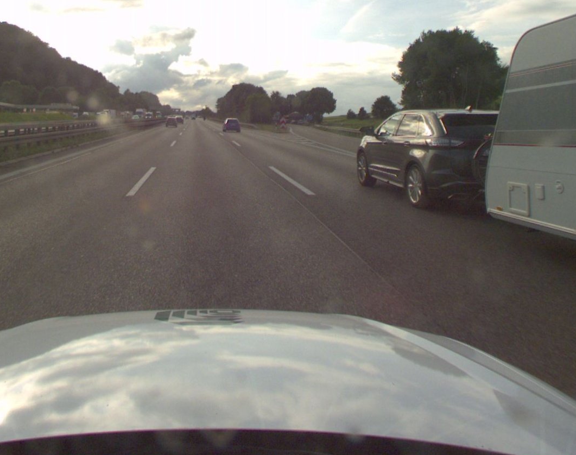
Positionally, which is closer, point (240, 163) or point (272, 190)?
point (272, 190)

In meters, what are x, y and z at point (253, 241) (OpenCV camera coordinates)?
(-0.47, 0.16, 6.65)

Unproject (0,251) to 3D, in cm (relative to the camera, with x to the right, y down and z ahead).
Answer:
(-335, 32, 580)

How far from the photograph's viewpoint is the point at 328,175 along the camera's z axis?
45.7 feet

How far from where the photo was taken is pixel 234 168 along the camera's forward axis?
51.0 ft

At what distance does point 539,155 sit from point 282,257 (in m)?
3.00

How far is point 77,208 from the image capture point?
337 inches

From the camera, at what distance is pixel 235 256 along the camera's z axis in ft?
19.7

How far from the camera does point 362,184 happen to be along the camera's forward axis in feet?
40.8

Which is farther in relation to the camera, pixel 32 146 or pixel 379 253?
pixel 32 146

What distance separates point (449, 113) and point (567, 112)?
2.91m

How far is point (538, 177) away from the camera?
20.2ft

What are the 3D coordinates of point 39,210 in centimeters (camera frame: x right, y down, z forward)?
(-408, -20, 817)

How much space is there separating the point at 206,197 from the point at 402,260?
16.0 feet

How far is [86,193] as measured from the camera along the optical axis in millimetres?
10287

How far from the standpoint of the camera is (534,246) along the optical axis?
689 centimetres

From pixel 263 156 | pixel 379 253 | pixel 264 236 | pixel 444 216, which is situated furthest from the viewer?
pixel 263 156

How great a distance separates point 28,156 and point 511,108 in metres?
16.2

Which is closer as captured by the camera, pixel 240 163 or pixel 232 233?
pixel 232 233

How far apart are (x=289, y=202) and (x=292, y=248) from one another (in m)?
3.21

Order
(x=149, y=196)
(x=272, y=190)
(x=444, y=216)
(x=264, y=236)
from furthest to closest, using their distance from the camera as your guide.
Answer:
(x=272, y=190)
(x=149, y=196)
(x=444, y=216)
(x=264, y=236)

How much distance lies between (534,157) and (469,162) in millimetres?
1427

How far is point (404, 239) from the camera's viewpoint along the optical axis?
6989mm
